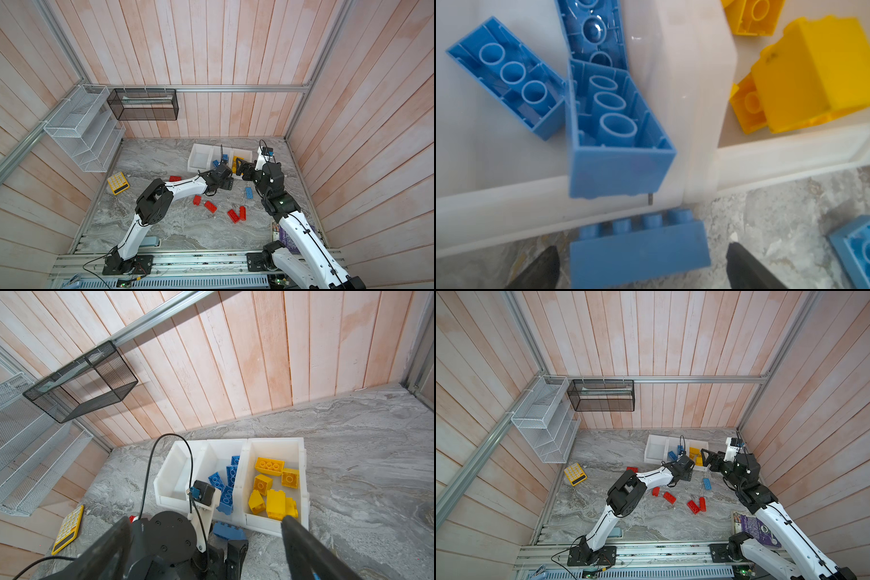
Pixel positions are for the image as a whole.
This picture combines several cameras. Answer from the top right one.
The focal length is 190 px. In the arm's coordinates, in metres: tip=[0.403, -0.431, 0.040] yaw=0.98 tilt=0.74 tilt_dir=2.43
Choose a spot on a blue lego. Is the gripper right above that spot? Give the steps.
Blue lego: at (638, 262)
Spot straight below the gripper: (641, 257)
Error right in the image ≈ -0.002 m
Error up in the image ≈ 0.000 m
Image right, in the arm's axes = (cos(yaw), sin(yaw)) = (cos(0.98), sin(0.98)) = (0.557, 0.830)
Image up, in the arm's axes = (-sin(yaw), cos(yaw)) = (-0.830, 0.557)
Move = error right · image right + error up · image up = -0.002 · (0.557, 0.830) + 0.000 · (-0.830, 0.557) = (-0.001, -0.002) m
Goal = tip + move = (0.403, -0.431) + (-0.001, -0.002) = (0.402, -0.433) m
Length of the move = √((-0.001)² + (-0.002)²) = 0.002 m
Lined up (within 0.02 m)? 0.002 < 0.02, so yes
